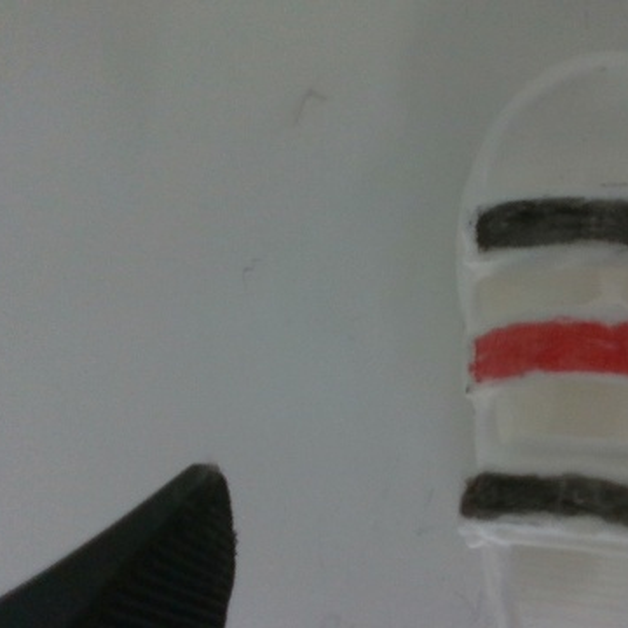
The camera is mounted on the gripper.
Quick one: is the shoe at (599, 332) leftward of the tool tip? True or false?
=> False
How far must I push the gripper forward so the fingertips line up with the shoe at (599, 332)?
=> Around 13 millimetres
